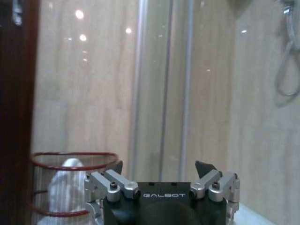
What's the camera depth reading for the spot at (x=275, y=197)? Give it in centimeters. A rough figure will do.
89 cm
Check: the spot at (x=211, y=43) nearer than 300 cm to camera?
Yes
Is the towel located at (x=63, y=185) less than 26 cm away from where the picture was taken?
No
